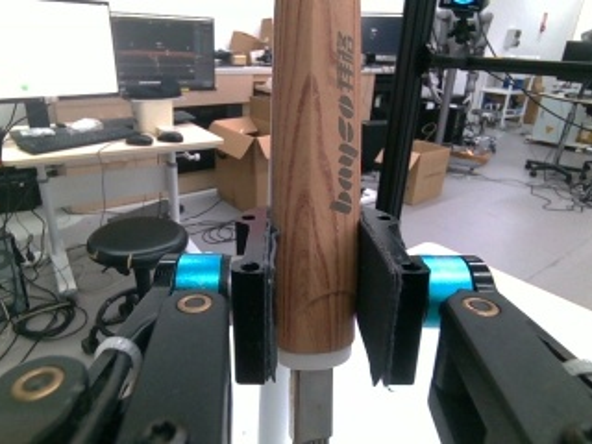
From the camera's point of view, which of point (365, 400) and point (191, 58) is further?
point (191, 58)

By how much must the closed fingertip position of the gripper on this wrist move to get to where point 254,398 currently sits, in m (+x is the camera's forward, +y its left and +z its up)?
(0.357, 0.053, -0.201)

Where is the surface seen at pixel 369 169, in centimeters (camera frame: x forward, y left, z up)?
(353.5, -63.0, 45.9)

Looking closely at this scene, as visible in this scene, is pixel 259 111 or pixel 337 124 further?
pixel 259 111

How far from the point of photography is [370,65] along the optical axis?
3951 mm

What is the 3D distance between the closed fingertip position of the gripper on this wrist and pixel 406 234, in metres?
2.514

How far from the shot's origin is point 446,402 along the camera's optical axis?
7.3cm

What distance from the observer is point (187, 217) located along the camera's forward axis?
8.520 ft

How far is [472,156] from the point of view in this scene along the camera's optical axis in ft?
13.597

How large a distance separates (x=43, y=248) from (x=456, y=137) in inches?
161.30

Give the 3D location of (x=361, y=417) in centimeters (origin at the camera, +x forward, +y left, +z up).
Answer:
(45.9, -7.4, -22.2)

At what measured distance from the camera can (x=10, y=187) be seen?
2443 mm

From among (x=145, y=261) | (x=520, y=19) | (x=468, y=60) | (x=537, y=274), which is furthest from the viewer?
(x=520, y=19)

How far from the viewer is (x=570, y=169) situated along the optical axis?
3701 millimetres

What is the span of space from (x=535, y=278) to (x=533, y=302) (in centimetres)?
163.9

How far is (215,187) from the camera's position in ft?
10.047

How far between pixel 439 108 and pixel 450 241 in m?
2.382

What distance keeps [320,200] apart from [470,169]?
13.903 feet

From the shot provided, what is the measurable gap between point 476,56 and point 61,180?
5.871 feet

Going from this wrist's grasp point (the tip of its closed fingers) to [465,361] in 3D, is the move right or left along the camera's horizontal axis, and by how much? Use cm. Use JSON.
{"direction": "right", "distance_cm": 2.3}

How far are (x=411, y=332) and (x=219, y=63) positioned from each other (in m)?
3.233

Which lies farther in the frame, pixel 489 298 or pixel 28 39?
pixel 28 39

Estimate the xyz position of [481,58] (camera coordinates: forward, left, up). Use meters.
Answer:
(1.288, -0.582, 0.515)

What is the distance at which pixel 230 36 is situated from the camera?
10.524 ft

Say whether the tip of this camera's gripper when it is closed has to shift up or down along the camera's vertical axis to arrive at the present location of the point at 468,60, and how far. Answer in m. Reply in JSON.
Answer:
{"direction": "up", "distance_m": 0.528}

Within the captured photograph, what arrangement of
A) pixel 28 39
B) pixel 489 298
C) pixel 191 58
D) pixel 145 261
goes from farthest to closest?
pixel 191 58 > pixel 28 39 > pixel 145 261 > pixel 489 298

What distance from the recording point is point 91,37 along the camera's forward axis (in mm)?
1548
